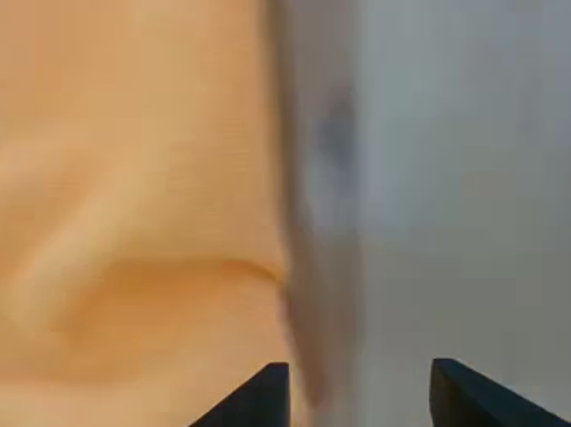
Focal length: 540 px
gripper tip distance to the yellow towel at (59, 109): 0.124 m
